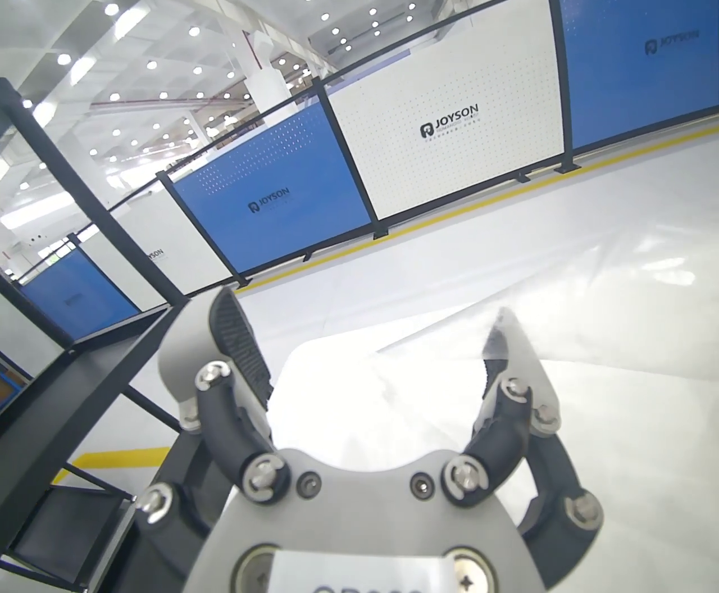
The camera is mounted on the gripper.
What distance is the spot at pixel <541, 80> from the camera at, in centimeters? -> 160.3 cm.
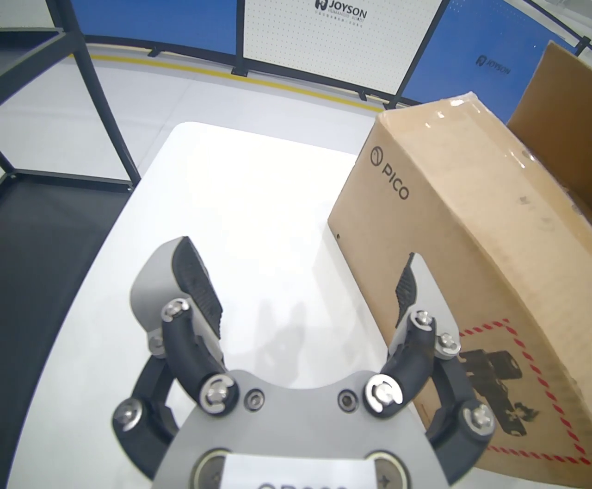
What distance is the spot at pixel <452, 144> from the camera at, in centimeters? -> 19.1 cm.
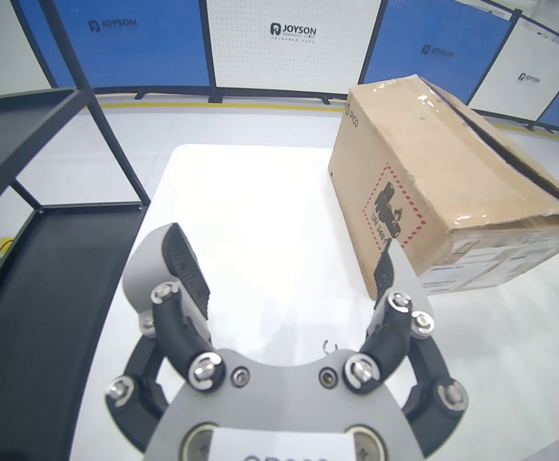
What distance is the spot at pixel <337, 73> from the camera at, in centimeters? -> 204.1 cm.
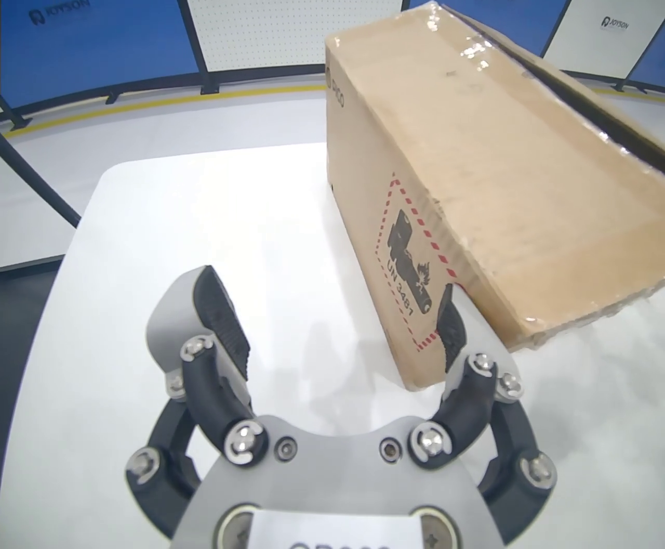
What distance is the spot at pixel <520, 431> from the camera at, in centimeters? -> 7.1 cm.
